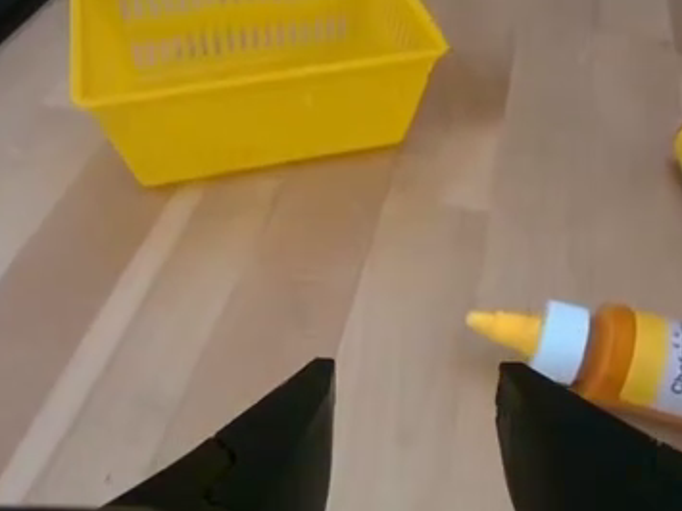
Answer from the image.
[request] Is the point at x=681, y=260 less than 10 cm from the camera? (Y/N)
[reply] N
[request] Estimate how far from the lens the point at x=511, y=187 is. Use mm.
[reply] 290 mm
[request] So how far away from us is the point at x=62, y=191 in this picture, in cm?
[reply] 28.6 cm
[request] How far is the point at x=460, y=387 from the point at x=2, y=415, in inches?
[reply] 6.3 in
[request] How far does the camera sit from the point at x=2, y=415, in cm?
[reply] 21.4 cm
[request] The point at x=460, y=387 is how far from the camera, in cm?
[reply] 22.2 cm
